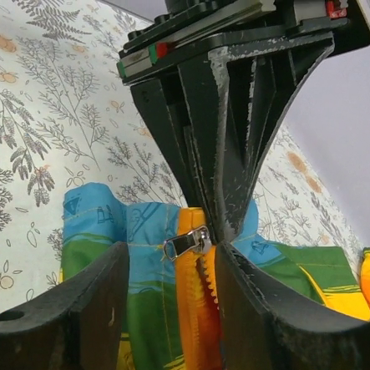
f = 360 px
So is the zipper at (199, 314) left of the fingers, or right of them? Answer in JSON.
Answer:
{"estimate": "right"}
